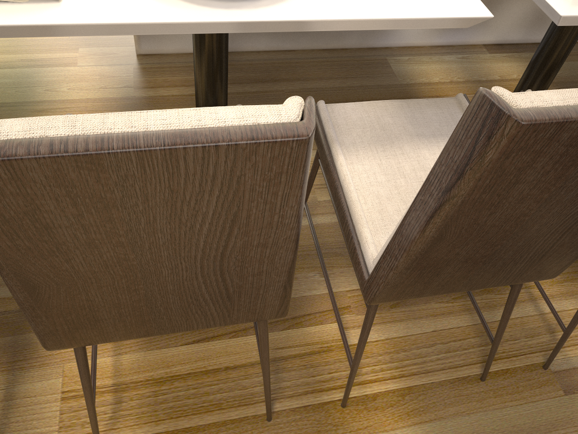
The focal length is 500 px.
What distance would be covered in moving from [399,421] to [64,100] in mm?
1523

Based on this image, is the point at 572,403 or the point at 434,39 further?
the point at 434,39

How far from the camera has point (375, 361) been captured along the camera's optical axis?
50.9 inches

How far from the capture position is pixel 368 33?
2185 mm

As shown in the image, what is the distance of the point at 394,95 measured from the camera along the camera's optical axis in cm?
203

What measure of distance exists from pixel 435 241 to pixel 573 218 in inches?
9.0

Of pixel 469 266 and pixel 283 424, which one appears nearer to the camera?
pixel 469 266

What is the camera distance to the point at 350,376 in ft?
3.73

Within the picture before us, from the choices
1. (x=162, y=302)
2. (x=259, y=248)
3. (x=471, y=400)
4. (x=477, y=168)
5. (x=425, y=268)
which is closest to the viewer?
(x=477, y=168)

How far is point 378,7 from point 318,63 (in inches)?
47.0

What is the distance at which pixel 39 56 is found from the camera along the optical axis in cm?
196

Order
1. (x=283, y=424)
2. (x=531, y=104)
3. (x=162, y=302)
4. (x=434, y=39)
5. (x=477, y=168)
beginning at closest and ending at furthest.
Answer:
(x=531, y=104), (x=477, y=168), (x=162, y=302), (x=283, y=424), (x=434, y=39)

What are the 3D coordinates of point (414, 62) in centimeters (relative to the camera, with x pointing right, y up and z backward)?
(55, 59, -220)

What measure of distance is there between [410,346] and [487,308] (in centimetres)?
28

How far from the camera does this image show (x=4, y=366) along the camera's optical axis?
3.90 ft

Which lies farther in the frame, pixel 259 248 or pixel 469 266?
pixel 469 266

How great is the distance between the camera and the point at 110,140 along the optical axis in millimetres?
452

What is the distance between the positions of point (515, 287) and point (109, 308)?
828mm

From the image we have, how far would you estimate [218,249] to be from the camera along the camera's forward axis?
0.64m

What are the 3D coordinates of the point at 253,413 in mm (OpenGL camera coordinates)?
(-84, -513, -1178)

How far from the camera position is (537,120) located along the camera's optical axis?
540 millimetres

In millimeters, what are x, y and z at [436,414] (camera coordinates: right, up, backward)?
(360, -533, -1221)

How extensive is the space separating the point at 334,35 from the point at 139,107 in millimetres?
890
